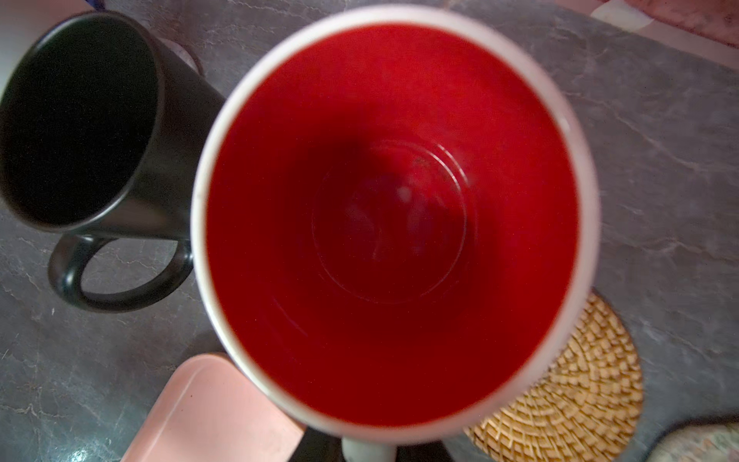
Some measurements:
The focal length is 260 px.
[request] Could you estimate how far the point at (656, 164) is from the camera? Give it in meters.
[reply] approximately 0.158 meters
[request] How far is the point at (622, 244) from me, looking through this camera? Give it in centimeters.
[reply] approximately 15.6 centimeters
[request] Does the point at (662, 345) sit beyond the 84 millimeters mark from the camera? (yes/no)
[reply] yes
